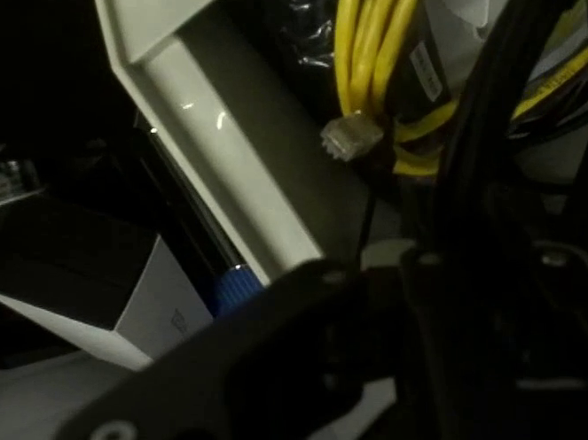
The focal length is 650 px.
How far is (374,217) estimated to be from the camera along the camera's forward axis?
0.798 feet

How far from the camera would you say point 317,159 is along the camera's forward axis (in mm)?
228

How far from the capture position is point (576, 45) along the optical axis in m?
0.283

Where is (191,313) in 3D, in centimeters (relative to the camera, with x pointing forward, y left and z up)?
(31.6, 4.9, -4.5)

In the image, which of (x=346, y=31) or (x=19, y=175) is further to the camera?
(x=19, y=175)

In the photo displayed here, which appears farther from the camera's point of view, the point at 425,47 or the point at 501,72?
the point at 425,47

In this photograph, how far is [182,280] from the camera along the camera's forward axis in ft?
0.992

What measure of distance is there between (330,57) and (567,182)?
19.8 cm

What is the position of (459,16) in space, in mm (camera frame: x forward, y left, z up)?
(243, -63, 78)

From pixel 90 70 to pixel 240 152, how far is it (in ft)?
0.284

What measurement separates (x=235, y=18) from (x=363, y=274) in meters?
0.131

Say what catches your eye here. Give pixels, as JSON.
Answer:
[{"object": "yellow cord", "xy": [362, 76]}, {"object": "black cable", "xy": [495, 72]}]

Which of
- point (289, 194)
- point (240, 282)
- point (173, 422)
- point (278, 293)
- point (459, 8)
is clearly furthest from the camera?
point (240, 282)

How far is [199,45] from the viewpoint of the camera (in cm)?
19.0

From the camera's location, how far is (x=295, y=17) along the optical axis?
209 mm

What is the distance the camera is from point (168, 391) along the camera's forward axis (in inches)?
3.69

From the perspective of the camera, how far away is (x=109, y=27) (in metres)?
0.181
